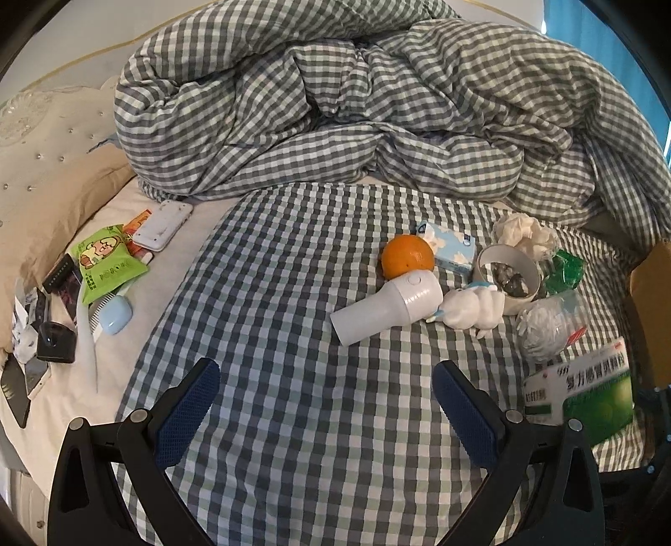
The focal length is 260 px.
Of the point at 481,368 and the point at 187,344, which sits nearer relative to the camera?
the point at 481,368

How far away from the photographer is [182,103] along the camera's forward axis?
220 millimetres

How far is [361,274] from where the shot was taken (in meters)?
0.278

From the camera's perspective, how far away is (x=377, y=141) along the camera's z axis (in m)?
0.333

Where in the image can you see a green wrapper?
(566, 269)

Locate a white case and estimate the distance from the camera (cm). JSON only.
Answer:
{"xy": [162, 227], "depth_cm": 33.3}

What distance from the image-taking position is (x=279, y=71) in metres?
0.268

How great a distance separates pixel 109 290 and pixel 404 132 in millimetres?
472

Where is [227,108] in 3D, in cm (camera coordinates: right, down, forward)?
(-14.2, -25.8, 29.1)

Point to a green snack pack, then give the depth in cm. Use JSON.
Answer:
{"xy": [105, 261], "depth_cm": 25.4}

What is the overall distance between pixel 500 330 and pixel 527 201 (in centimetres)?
27.5

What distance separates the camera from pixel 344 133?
0.331 m

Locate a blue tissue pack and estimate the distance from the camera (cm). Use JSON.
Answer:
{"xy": [451, 248], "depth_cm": 27.1}

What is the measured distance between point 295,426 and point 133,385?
162 millimetres

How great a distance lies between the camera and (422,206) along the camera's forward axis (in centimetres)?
34.9

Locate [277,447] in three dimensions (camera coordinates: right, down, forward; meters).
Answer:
(-0.037, 0.124, 0.172)

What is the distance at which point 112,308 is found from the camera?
244 millimetres

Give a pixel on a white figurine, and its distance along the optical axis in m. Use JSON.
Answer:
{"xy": [476, 308], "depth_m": 0.201}

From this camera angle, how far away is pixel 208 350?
0.221m

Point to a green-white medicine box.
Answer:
[587, 391]

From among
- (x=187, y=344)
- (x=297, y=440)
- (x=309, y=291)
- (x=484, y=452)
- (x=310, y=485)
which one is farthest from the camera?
(x=309, y=291)

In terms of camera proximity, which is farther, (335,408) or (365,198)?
(365,198)

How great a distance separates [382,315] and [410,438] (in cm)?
10.5
